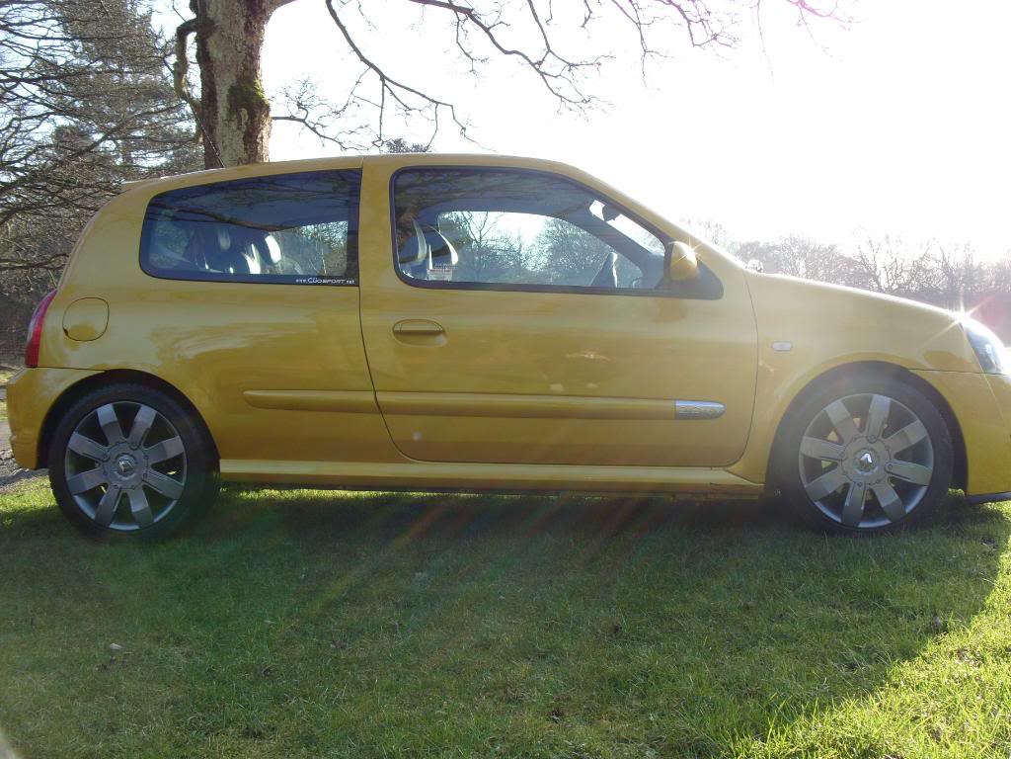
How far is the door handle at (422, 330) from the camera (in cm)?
340.8
